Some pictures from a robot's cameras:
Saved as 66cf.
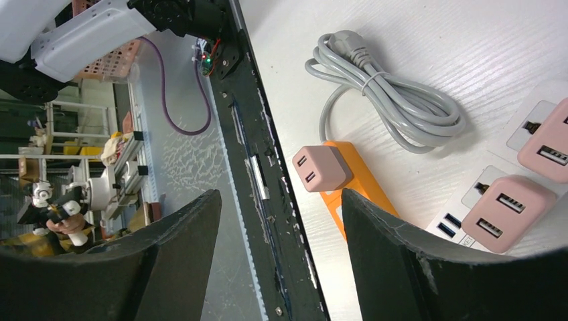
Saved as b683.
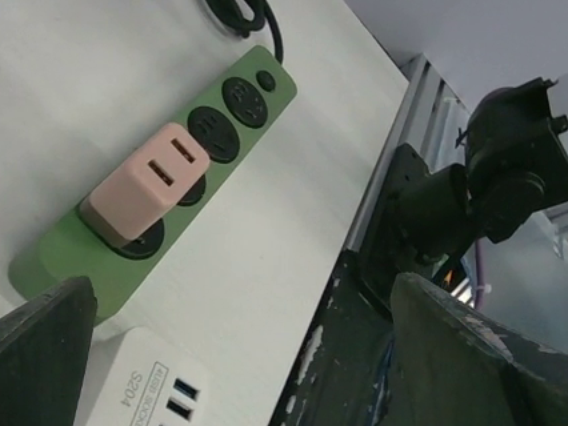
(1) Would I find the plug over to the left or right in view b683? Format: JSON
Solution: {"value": "left"}
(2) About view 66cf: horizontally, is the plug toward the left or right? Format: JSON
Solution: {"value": "right"}
